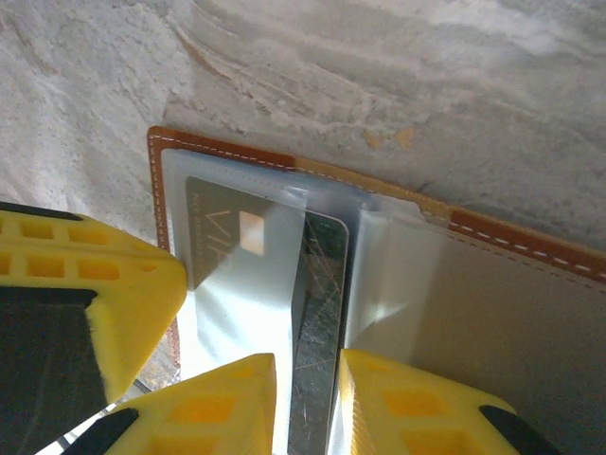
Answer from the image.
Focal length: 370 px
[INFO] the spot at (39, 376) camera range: 3 inches.
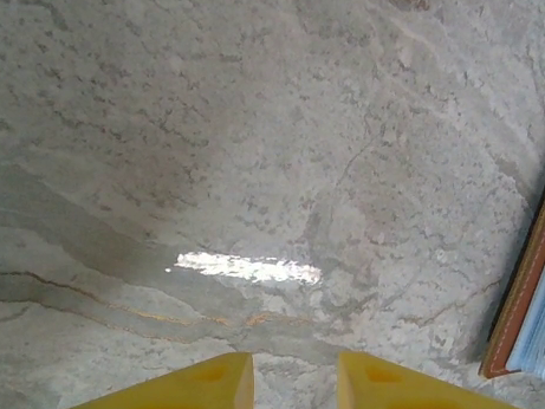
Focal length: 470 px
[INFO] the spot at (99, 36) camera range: 4 inches.
